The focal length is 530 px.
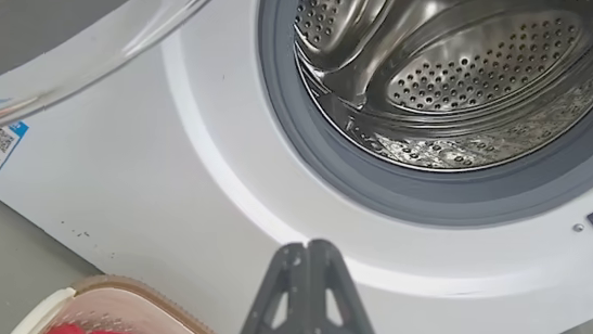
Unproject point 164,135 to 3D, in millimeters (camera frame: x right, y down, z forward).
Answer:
(-123, -29, 504)

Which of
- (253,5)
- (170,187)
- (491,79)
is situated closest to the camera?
(253,5)

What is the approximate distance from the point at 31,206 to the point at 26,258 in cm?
6.1

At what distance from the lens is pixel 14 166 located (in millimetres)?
561

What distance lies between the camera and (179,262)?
59.0cm

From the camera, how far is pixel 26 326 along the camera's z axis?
0.378 m

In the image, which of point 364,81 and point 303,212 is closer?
point 303,212

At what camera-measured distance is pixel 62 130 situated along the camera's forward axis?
52.3 cm

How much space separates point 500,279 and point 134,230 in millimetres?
390

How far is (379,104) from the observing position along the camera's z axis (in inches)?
34.45

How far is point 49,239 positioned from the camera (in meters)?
0.628

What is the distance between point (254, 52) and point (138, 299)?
0.250 m

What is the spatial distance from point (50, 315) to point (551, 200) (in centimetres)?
44.7

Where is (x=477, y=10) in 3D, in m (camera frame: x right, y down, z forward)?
(0.255, -0.221, 0.770)

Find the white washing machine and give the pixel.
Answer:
[170, 166]

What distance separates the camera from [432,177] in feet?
1.779

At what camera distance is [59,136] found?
529 mm

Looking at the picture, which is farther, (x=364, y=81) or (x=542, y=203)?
(x=364, y=81)
